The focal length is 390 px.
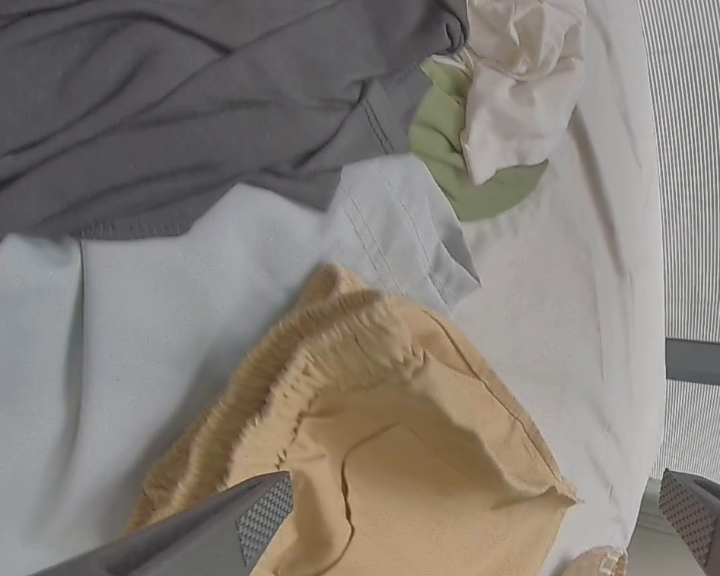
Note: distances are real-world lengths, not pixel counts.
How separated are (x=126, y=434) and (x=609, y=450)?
2.469 ft

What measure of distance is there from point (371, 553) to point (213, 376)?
0.12 m

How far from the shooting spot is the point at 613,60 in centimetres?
49.1

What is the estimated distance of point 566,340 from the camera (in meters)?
0.41

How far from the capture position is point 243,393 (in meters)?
0.14

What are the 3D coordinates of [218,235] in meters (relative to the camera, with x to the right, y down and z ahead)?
(-0.051, -0.018, 0.142)

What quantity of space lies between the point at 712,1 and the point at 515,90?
1.02 m

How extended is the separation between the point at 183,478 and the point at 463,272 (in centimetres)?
19.3

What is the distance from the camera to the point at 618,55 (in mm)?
513

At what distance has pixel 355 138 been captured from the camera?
171 mm

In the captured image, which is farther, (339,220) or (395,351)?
(339,220)

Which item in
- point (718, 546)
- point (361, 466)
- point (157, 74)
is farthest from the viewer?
point (361, 466)

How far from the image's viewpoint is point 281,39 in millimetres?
140

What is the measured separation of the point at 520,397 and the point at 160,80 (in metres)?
0.36

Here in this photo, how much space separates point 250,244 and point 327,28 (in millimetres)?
97

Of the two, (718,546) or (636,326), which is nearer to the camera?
(718,546)

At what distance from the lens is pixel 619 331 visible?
570 mm

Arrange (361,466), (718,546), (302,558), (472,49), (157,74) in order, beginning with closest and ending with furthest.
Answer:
(718,546)
(157,74)
(302,558)
(361,466)
(472,49)

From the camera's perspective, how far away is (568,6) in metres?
0.22

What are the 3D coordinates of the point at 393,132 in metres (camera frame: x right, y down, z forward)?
(0.015, -0.079, 0.192)

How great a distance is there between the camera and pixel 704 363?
1032 mm

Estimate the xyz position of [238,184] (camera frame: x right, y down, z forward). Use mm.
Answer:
(-45, -37, 144)

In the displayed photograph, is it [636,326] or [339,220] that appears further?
[636,326]
